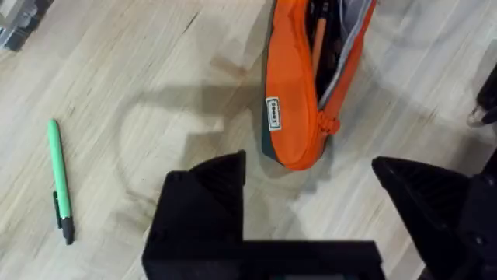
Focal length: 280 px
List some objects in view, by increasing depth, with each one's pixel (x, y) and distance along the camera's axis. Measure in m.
orange pencil case: [301, 108]; 0.291 m
green pen: [64, 220]; 0.325 m
brown pencil: [321, 28]; 0.329 m

